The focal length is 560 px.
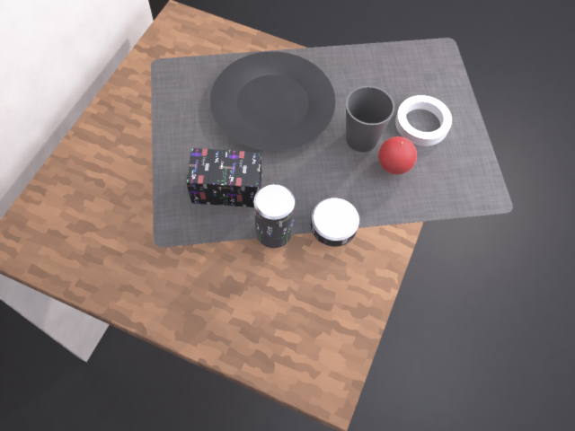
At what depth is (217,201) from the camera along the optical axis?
3.336 ft

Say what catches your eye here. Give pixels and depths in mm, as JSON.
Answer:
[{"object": "cup", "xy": [367, 110], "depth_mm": 1081}, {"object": "plate", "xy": [272, 101], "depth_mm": 1140}, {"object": "can", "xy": [274, 215], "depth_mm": 887}, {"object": "box", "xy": [224, 177], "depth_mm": 968}]

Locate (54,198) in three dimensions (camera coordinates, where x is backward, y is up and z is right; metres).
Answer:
(-1.027, 0.031, -0.431)

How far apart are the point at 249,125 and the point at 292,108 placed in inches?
3.83

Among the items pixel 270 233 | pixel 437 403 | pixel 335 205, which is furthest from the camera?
pixel 437 403

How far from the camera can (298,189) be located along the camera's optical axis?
1.050 m

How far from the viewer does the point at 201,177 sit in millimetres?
967

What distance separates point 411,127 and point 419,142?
3.3cm

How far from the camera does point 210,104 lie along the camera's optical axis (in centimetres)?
111.6

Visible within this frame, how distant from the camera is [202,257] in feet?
3.223

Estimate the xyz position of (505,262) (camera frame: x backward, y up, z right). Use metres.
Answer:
(-1.991, -0.169, 0.780)

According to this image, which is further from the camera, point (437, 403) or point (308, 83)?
point (437, 403)

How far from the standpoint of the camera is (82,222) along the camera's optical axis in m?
1.007

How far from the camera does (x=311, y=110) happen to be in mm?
1128

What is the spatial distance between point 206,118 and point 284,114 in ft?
0.518

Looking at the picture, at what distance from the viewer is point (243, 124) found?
1.108 m

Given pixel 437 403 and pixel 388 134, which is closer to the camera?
pixel 388 134

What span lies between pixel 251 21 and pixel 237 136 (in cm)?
158.1
